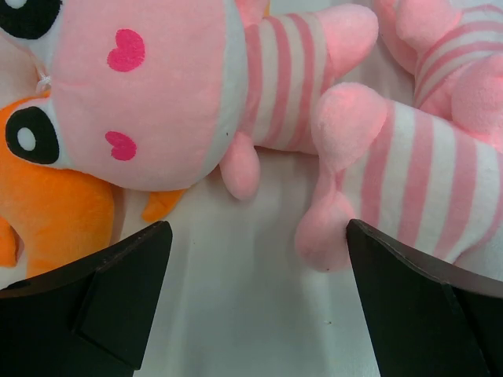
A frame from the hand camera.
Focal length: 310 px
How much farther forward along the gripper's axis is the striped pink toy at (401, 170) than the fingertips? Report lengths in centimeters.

1.9

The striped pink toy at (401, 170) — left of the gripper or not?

no

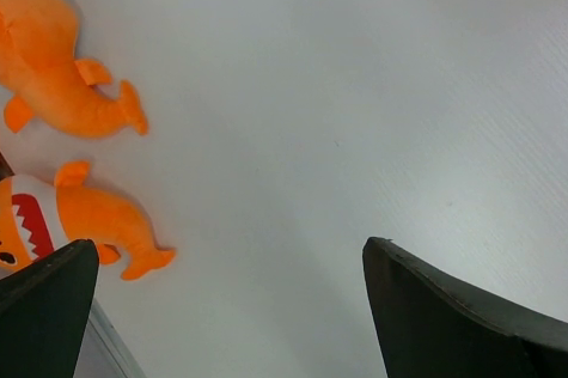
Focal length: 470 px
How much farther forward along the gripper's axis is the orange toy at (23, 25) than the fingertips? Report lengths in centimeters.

35.4

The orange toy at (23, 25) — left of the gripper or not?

yes

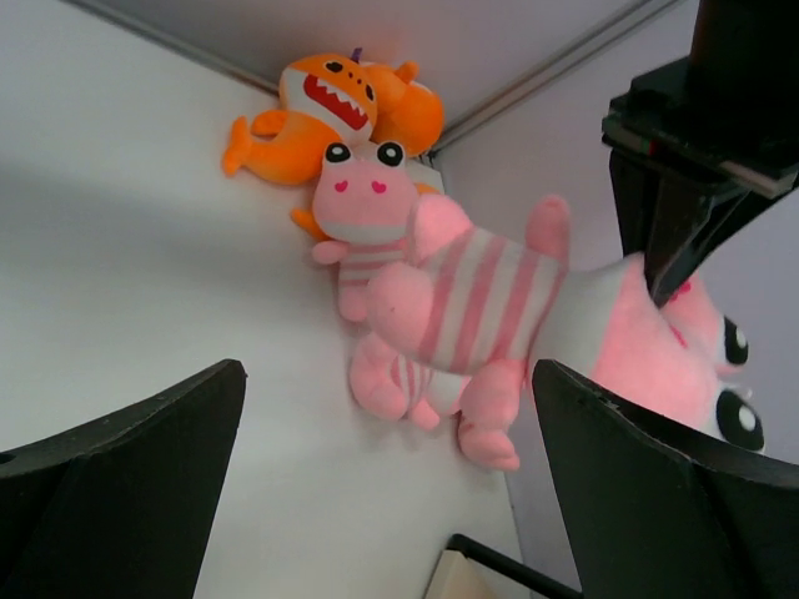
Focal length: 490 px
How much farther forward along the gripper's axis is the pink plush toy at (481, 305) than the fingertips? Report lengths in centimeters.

7.2

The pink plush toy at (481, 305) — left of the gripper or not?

no

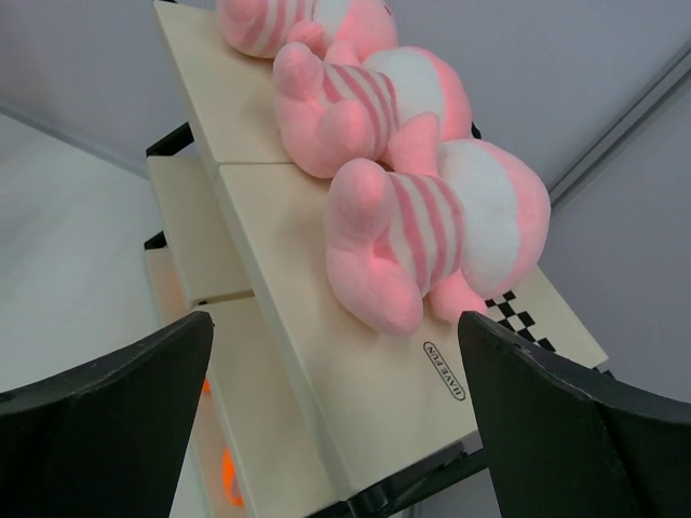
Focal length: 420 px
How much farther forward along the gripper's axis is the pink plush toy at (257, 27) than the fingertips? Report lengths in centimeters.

30.3

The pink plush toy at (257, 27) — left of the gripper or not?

yes

